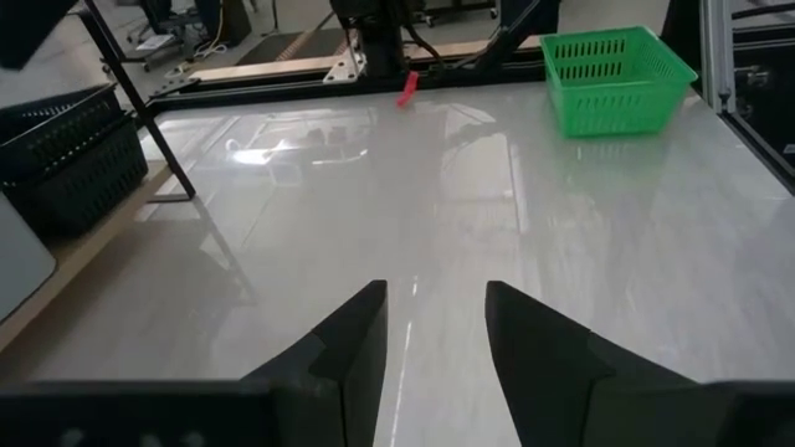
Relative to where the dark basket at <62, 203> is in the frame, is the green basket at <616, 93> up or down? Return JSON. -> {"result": "up"}
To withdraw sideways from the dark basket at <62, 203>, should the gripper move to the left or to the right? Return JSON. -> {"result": "right"}
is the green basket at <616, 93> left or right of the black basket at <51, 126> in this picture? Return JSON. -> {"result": "right"}
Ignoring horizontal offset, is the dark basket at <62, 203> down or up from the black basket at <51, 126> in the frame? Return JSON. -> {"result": "down"}
